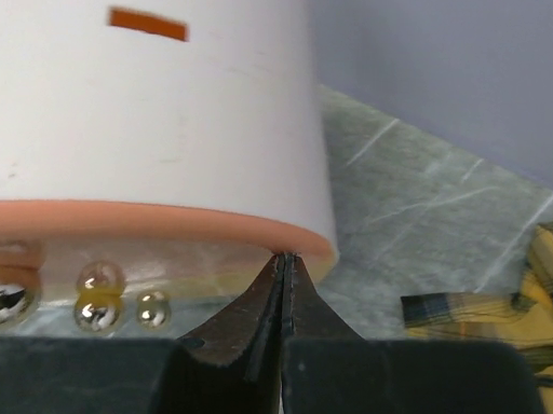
From the viewpoint of this photo, the spot at (134, 99) is eleven centimetres away.
Of the spot at (412, 0) and the spot at (328, 30), the more remote from the camera is the spot at (328, 30).
The distance between the camera and the spot at (398, 73) comes out to thirty-three centimetres.
Straight-line distance, the spot at (398, 73) to the spot at (55, 98): twenty-nine centimetres.
In the real scene, the spot at (134, 99) and the spot at (412, 0) are separated by twenty-two centimetres, point to point.
The camera is separated from the spot at (127, 211) by ten centimetres.
